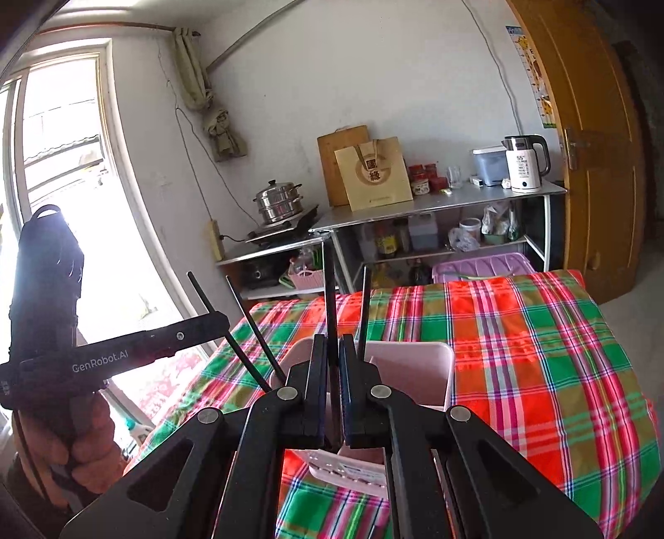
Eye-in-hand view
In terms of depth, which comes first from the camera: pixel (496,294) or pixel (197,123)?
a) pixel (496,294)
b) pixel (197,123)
a
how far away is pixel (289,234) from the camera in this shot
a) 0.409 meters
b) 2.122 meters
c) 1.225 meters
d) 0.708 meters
c
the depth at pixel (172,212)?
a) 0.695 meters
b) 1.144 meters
b
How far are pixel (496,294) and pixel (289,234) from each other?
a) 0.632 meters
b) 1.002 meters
b
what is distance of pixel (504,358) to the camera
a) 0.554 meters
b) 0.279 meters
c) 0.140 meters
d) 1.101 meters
b
